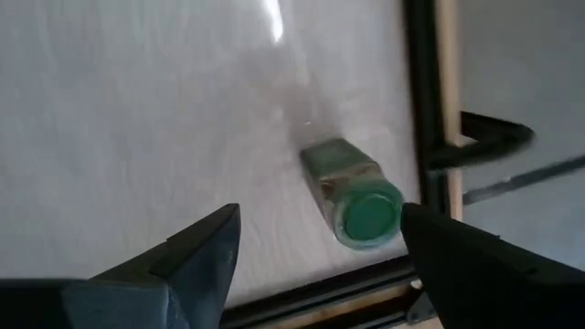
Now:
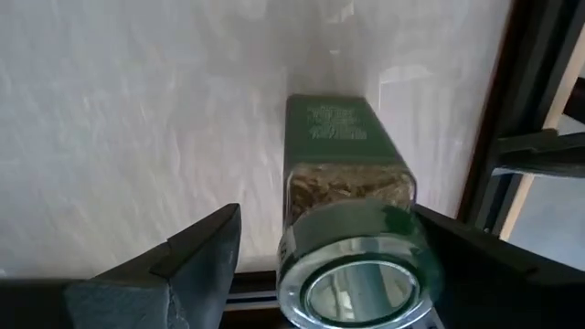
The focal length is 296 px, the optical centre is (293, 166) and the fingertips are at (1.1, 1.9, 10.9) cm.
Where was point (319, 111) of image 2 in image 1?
[321, 151]
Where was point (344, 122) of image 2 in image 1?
[335, 154]
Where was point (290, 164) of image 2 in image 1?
[316, 178]
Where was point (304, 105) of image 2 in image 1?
[312, 151]
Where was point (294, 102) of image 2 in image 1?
[305, 152]
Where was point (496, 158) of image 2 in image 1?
[428, 168]
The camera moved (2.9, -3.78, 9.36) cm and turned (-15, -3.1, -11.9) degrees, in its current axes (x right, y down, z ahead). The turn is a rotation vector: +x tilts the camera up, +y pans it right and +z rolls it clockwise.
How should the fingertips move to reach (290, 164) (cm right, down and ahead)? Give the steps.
In image 1: (316, 178)
Lens distortion: small
Without the rotation = (316, 178) rotated by (15, 3.1, 11.9) degrees = (338, 106)
Shift in y = 106 − 164 = -58 px
Pixels from centre = 106 − 166 = -60 px
Depth = (focal length × move down − pixels from centre × move ahead) / shift = (296 × (-3.78) − (-60) × 9.36) / (-58) = (-1118.88 − (-561.6)) / (-58) = -557.28 / (-58) = 9.6 cm
Right of the camera = (x − centre x) × depth / focal length = (290 − 293) × 9.6 / 296 = -0.1 cm
Down from the camera = (y − centre y) × depth / focal length = (164 − 166) × 9.6 / 296 = -0.1 cm
Offset = (right, down, depth) − fingertips = (-0.1, -0.1, 9.6) − (1.1, 1.9, 10.9) = (-1.2, -2.0, -1.3) cm
Would the fingertips close on that exact spot? no
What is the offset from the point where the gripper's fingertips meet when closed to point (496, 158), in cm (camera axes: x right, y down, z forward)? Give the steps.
In image 1: (428, 168)
Lens distortion: small
Without the rotation = (428, 168) rotated by (15, 3.1, 11.9) degrees = (456, 120)
Shift in x = 456 − 496 = -40 px
Pixels from centre = 456 − 293 = 163 px
Depth = (focal length × move right − pixels from centre × move ahead) / shift = (296 × 2.9 − 163 × 9.36) / (-40) = (858.4 − 1525.68) / (-40) = -667.28 / (-40) = 16.7 cm
Right of the camera ≈ 11.6 cm
Down from the camera ≈ -0.4 cm
Offset = (right, down, depth) − fingertips = (11.6, -0.4, 16.7) − (1.1, 1.9, 10.9) = (10.5, -2.3, 5.8) cm
Would the fingertips close on that exact spot? no
